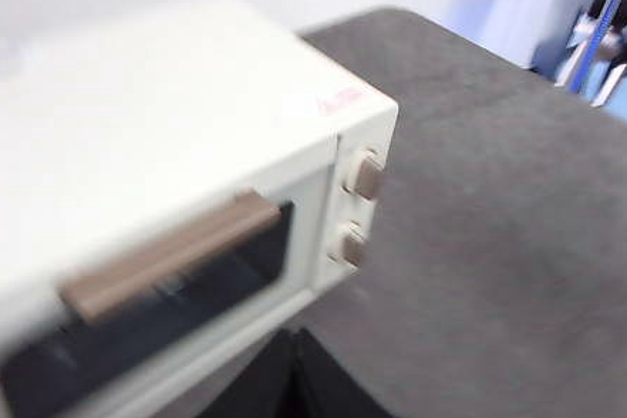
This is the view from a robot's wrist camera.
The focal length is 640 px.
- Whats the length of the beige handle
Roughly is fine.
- 13 cm
